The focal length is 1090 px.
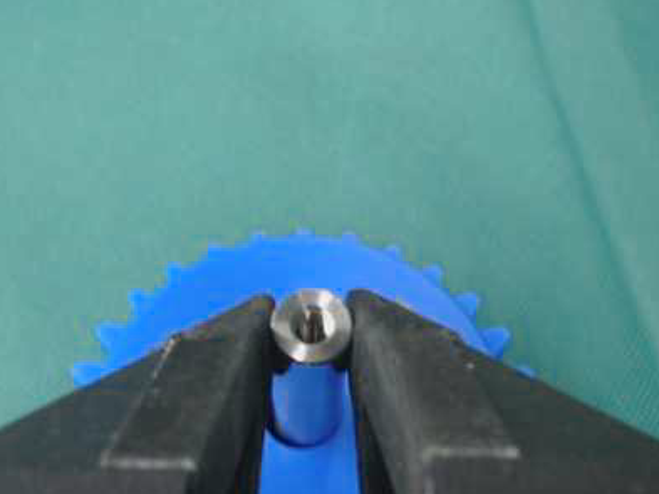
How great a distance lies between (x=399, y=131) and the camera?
9.85 inches

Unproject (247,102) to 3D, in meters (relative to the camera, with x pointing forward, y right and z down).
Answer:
(0.253, -0.019, -0.033)

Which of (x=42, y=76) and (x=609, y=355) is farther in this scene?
(x=42, y=76)

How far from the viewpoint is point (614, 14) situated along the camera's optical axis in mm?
267

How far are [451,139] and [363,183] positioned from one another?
0.024 meters

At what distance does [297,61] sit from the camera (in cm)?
25.9

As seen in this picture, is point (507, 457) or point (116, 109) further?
point (116, 109)

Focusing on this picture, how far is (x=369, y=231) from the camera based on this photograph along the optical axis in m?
0.238

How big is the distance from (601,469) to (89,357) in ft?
0.505

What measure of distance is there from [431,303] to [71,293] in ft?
0.278

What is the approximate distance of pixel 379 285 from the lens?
0.603 ft

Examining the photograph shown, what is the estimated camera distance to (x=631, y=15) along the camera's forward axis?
0.267 meters

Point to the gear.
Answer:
(284, 280)

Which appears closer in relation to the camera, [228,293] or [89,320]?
[228,293]

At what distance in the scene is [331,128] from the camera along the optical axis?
25.0cm

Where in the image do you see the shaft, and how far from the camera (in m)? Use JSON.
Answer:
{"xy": [312, 327], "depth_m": 0.159}

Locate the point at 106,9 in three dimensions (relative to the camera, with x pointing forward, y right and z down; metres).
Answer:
(0.265, -0.054, -0.058)

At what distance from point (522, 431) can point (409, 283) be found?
3.60 inches

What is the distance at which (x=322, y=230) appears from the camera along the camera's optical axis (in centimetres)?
23.8
